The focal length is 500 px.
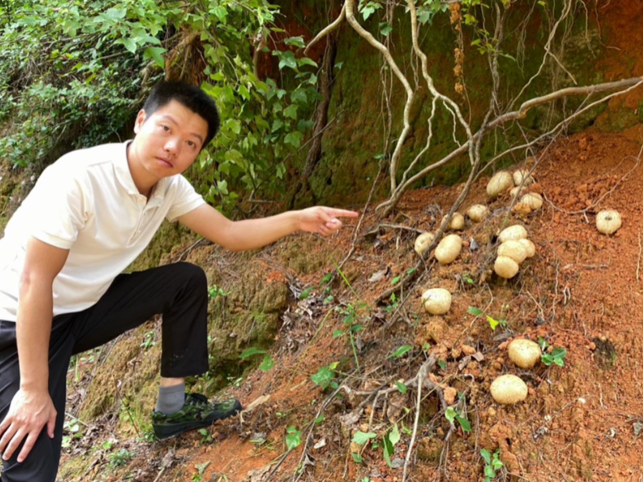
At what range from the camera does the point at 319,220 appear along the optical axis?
104 inches

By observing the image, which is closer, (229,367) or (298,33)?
(229,367)

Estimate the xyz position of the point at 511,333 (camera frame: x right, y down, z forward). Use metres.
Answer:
(0.92, 0.45, 2.43)

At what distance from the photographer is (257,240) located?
9.16 ft

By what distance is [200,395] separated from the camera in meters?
2.95

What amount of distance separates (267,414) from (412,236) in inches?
58.1

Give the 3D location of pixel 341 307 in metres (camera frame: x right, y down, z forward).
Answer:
(0.13, 0.44, 3.32)

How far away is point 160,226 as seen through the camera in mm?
5165

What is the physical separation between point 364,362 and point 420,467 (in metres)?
0.67

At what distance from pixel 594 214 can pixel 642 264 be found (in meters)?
0.39

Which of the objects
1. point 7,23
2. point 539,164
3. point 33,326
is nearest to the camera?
point 33,326

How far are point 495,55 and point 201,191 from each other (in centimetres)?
258

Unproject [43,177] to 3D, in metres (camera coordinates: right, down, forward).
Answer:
(-1.22, -0.28, 2.22)

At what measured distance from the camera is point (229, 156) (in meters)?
3.54

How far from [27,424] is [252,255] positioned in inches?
88.4

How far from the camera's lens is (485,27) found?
3.59 m

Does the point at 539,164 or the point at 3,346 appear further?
the point at 539,164

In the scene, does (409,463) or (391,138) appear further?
(391,138)

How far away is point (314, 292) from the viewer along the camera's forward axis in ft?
11.7

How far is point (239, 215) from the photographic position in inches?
178

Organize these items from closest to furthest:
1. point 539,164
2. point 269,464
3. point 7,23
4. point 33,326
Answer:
point 33,326 → point 269,464 → point 539,164 → point 7,23

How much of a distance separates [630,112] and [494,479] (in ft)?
7.79

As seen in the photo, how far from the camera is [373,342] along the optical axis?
109 inches
